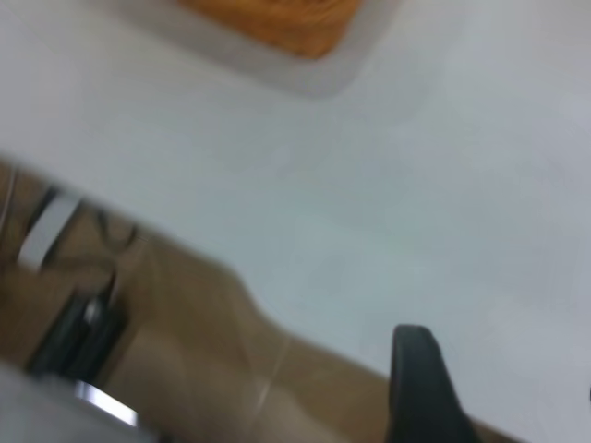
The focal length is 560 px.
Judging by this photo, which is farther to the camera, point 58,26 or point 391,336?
point 58,26

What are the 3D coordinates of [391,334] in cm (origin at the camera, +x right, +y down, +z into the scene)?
(7.2, 7.7, 40.1)

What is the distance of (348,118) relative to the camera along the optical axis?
18.03 inches

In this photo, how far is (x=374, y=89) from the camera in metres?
0.465

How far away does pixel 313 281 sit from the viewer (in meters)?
0.416

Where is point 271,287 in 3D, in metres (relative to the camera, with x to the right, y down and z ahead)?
(-0.014, 0.046, 0.416)

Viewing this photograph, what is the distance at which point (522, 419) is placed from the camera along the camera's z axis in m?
0.378

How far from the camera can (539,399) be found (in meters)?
0.382

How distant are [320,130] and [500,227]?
158 millimetres

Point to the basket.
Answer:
[278,18]

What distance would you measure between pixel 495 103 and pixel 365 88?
4.14 inches

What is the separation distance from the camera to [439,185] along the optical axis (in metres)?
0.436

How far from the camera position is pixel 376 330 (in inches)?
15.86

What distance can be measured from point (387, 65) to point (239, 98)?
126 millimetres

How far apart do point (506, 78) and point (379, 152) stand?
0.124m

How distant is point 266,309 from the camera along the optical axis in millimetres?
410
